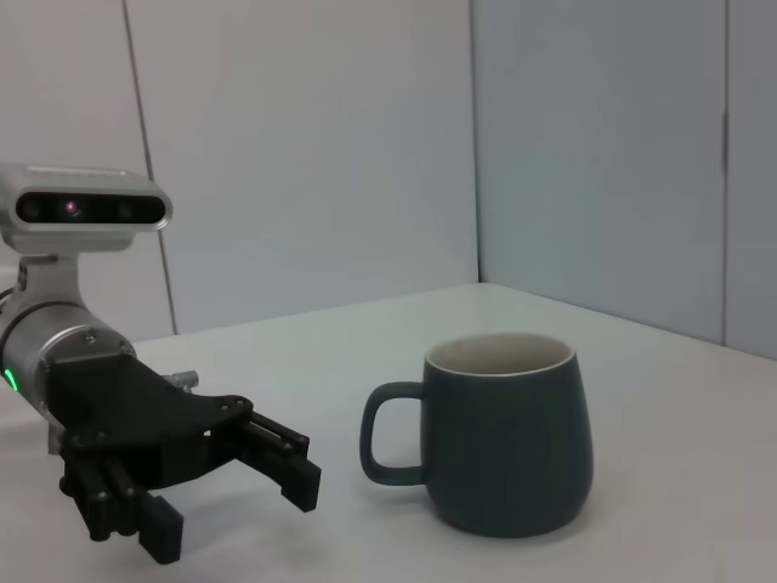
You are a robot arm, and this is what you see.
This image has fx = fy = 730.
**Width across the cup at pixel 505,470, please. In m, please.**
0.125 meters

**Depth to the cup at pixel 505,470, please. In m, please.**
0.363 meters

